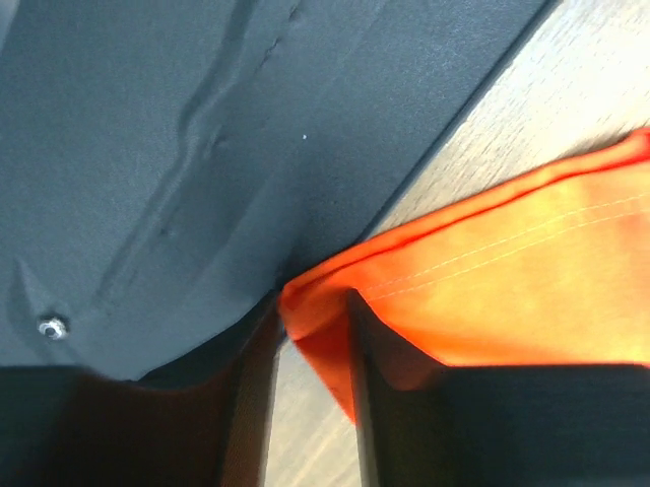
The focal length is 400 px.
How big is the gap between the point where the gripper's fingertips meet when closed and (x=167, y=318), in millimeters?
57

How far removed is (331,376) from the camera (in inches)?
6.02

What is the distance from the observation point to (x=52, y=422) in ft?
0.105

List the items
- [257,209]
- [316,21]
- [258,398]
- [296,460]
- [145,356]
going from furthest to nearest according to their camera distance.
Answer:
[296,460], [145,356], [257,209], [316,21], [258,398]

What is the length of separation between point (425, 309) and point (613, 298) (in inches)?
2.99

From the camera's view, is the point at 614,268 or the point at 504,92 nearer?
the point at 504,92

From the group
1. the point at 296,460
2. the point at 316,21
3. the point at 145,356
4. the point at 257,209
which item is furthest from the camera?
the point at 296,460

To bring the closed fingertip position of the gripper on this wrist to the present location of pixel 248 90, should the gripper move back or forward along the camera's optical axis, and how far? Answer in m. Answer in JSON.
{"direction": "back", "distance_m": 0.027}

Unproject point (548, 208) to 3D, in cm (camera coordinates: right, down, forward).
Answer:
(7.8, -1.3, 14.1)

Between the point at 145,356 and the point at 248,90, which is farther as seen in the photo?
the point at 145,356

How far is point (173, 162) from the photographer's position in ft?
0.427

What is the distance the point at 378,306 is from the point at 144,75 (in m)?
0.110

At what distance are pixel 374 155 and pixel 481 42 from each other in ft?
0.152

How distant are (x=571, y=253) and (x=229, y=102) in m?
0.132

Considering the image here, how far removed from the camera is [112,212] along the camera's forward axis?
0.136m

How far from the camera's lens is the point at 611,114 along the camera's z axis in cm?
13.0

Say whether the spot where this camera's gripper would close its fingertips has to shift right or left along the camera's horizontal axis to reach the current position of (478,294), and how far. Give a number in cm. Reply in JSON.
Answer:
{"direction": "right", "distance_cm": 6.3}

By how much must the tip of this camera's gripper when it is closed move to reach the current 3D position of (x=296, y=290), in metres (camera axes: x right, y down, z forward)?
(-0.006, -0.003, -0.003)

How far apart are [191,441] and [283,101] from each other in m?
0.100

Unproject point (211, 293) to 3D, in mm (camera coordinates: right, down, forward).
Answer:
(-43, 18, 150)

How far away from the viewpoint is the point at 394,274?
0.147 m

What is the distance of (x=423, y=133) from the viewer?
0.130 metres

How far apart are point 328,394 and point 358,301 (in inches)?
2.45

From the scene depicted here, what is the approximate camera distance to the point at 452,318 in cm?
15.7

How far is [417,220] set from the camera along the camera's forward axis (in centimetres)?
14.1

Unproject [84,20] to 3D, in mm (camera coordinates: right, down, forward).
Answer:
(-69, -64, 113)

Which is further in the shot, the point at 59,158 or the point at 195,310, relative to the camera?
the point at 195,310
